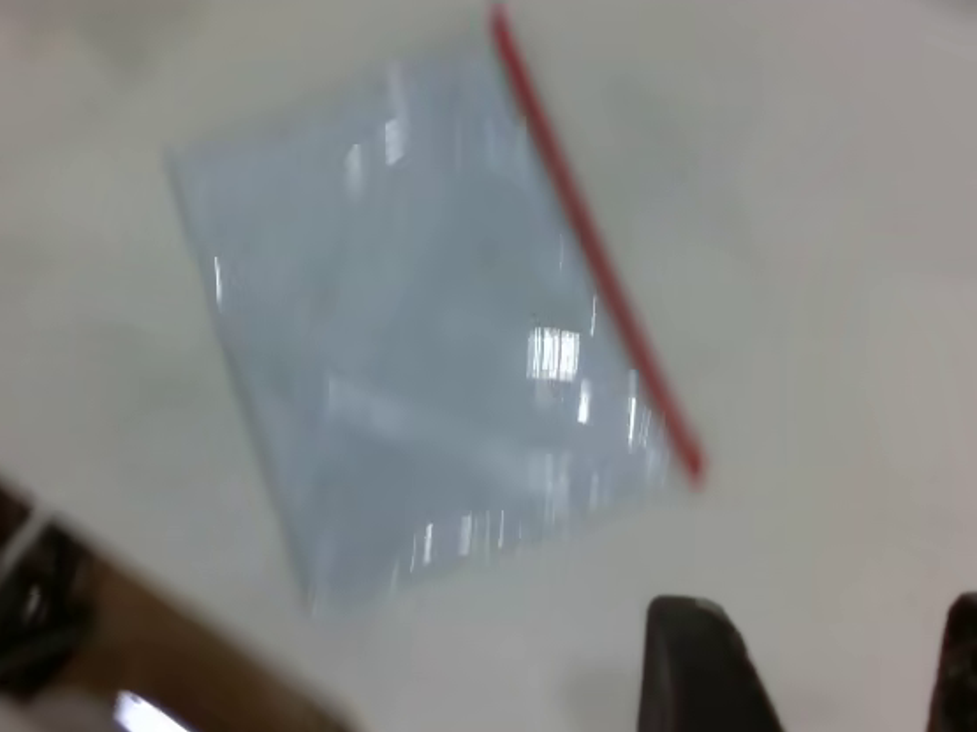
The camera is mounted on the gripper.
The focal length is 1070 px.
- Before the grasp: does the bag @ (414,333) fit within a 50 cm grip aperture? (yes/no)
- yes
